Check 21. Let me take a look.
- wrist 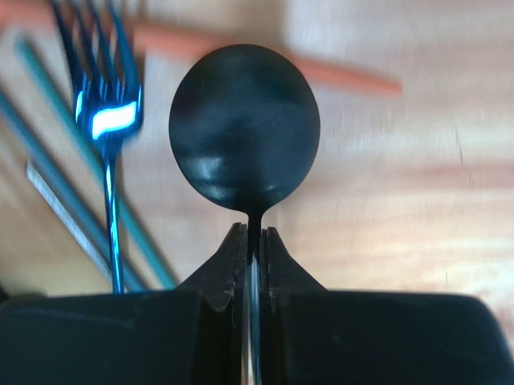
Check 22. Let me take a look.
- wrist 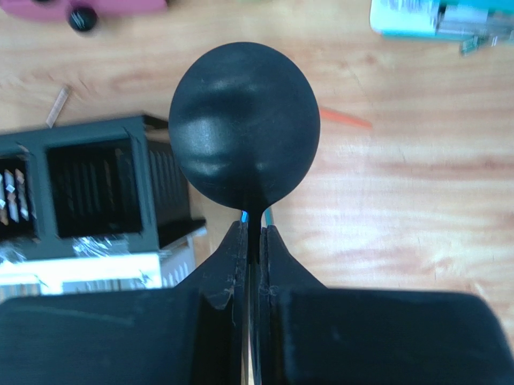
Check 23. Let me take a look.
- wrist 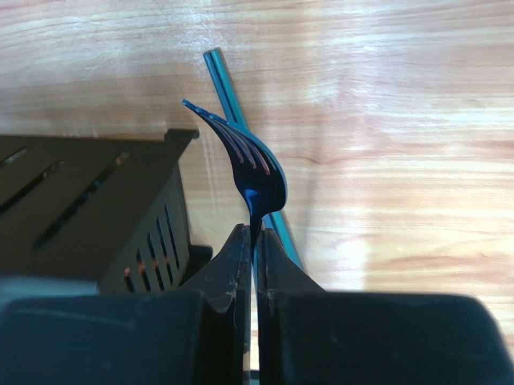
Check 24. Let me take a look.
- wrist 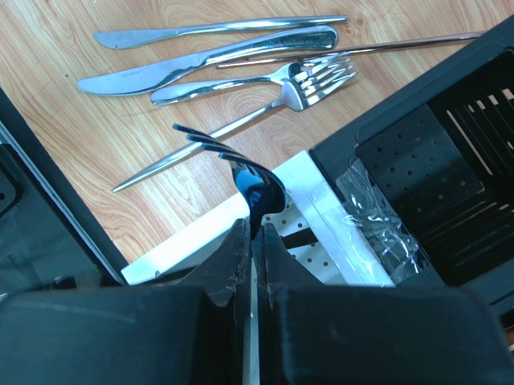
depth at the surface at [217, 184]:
0.29 m
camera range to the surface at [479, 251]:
0.16 m
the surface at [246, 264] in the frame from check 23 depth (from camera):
0.10 m
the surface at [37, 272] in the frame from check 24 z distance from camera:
0.32 m
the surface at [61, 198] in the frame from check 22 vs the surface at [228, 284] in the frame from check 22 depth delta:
0.20 m
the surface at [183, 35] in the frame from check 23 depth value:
0.19 m
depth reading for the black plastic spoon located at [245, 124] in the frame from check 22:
0.11 m
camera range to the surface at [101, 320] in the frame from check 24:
0.03 m
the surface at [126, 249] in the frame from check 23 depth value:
0.14 m
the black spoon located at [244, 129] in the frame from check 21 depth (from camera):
0.11 m
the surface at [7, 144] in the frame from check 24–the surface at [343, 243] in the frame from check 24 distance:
0.33 m
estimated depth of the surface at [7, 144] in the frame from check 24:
0.32 m
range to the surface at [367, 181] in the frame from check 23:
0.23 m
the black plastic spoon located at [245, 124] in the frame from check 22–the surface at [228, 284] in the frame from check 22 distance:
0.05 m
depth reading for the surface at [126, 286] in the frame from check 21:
0.19 m
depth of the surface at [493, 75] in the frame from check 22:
0.34 m
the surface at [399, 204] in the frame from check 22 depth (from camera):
0.36 m
